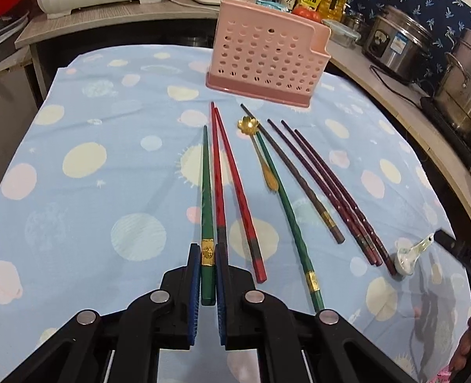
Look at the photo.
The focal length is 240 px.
Which of the two, the green chopstick located at (205,184) or the gold spoon located at (248,125), is further from the camera? Reply in plain English. It would be the gold spoon.
Please tell me the depth of the pink perforated basket located at (269,54) as seen from the camera. Reply in plain English. The depth is 31.5 cm.
Please report the distance between the lens and the spot at pixel (209,162). Reply in plain English. It's roughly 26.4 cm from the lens.
What distance is the spot at pixel (304,176) from the camera at? Reply in plain English. Depth: 28.8 cm.
Which is farther from the spot the photo was taken from, the spot at pixel (382,332) or the spot at pixel (408,249)? Reply in plain English. The spot at pixel (408,249) is further.
how far between the green chopstick located at (205,184) and the spot at pixel (83,199)
Reply in plain English. It comes to 12.2 cm.
Taking depth into account, what's the distance between the gold spoon located at (248,125) and the pink perforated basket located at (269,54)? Reply in plain English. They're about 12.2 cm apart.
Tell me the distance from the viewpoint to the spot at pixel (231,135). Reply in plain English. I'd say 29.9 cm.
